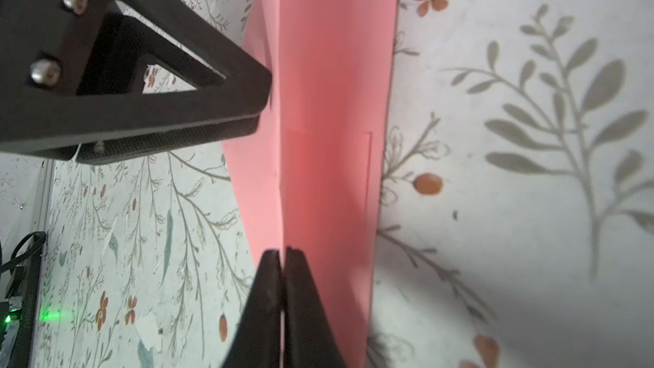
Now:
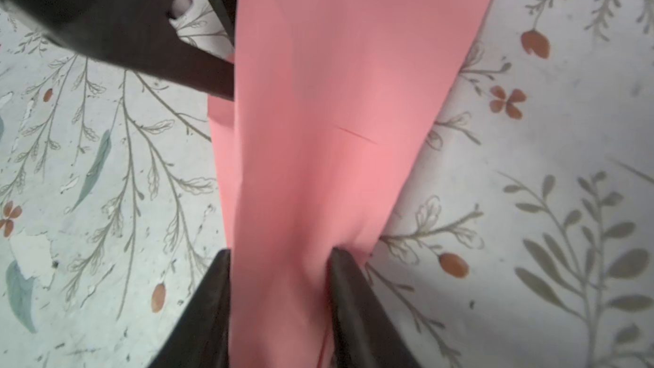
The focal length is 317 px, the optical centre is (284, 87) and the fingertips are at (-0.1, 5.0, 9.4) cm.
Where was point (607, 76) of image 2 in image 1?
out of view
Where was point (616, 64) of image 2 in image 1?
out of view
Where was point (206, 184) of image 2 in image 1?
[232, 216]
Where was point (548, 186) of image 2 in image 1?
[492, 54]
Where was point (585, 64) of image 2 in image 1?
out of view
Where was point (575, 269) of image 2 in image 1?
[546, 124]
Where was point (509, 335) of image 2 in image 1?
[499, 228]
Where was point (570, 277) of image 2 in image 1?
[544, 135]
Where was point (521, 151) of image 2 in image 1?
[458, 35]
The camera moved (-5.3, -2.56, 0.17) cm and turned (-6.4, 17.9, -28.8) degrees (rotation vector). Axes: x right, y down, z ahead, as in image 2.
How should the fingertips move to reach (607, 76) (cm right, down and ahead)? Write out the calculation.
Same point in image 1: out of view, so can't triangulate
Estimated depth ≈ 10.7 cm
Right of the camera = (x - centre x) × depth / focal length = (607 - 284) × 10.7 / 317 = 10.9 cm
Down from the camera = (y - centre y) × depth / focal length = (76 - 87) × 10.7 / 317 = -0.4 cm
Offset = (right, down, depth) - fingertips = (10.9, -0.4, 10.7) - (-0.1, 5.0, 9.4) = (11.0, -5.4, 1.3) cm
If I closed now, would that point be between the fingertips? no
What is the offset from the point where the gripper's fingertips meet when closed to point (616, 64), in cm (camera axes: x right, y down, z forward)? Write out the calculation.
Same point in image 1: out of view, so can't triangulate
Estimated depth ≈ 10.8 cm
Right of the camera = (x - centre x) × depth / focal length = (616 - 284) × 10.8 / 317 = 11.3 cm
Down from the camera = (y - centre y) × depth / focal length = (64 - 87) × 10.8 / 317 = -0.8 cm
Offset = (right, down, depth) - fingertips = (11.3, -0.8, 10.8) - (-0.1, 5.0, 9.4) = (11.4, -5.8, 1.4) cm
If I closed now, would that point be between the fingertips? no
